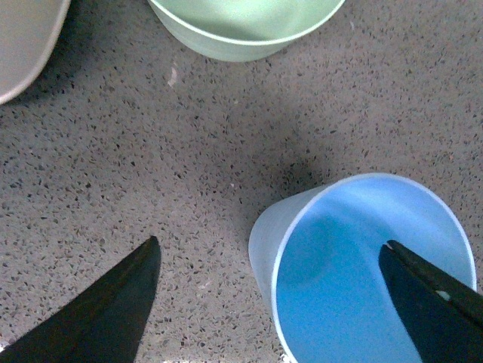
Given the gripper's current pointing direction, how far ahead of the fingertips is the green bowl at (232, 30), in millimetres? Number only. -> 128
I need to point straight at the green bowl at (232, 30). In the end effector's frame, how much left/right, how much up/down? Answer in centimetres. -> left: 1.4, up: 6.0
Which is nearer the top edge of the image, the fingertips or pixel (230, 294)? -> the fingertips
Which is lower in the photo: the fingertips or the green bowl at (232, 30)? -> the fingertips
